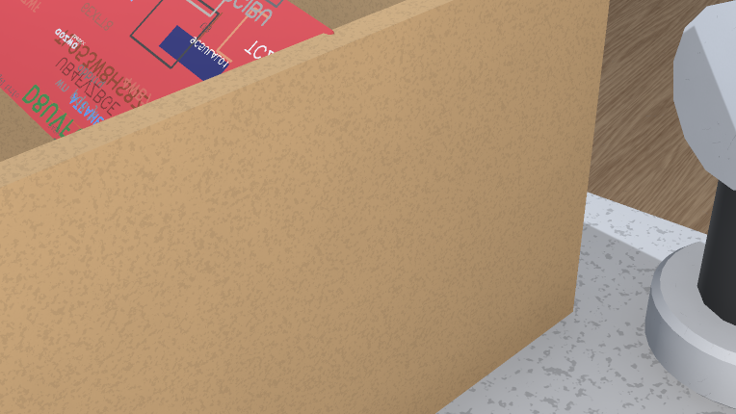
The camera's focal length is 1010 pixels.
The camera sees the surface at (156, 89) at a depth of 38.8 centimetres.
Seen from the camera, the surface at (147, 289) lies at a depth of 34.1 centimetres.
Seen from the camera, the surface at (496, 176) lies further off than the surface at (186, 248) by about 11.7 centimetres.
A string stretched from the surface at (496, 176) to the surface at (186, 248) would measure 17.1 centimetres.
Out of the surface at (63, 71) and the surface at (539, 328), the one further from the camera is the surface at (539, 328).
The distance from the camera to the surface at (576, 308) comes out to 57.7 centimetres.
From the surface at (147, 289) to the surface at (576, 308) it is 30.6 centimetres.
